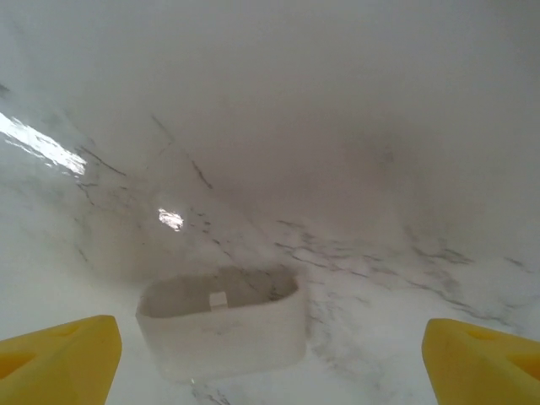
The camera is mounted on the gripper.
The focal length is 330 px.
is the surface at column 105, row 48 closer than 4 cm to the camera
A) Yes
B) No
B
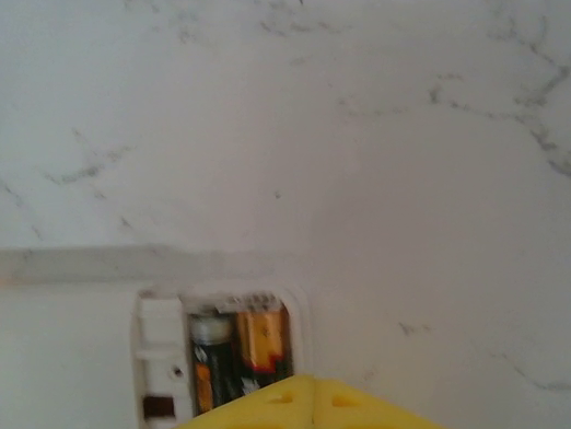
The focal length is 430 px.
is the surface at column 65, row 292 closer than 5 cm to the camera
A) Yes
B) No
B
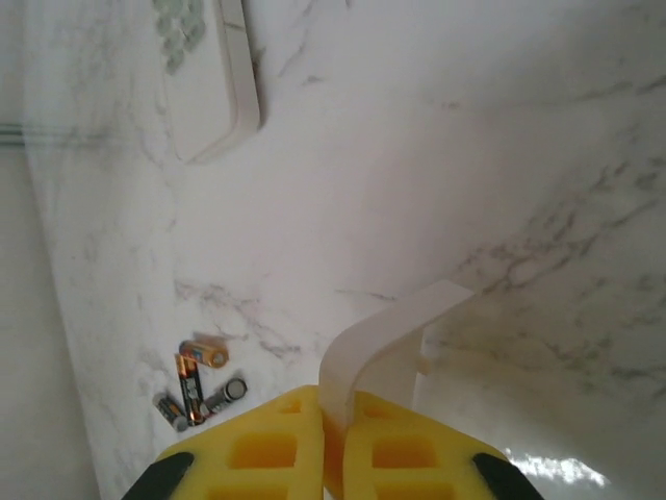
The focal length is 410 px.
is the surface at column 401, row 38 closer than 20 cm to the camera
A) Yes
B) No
A
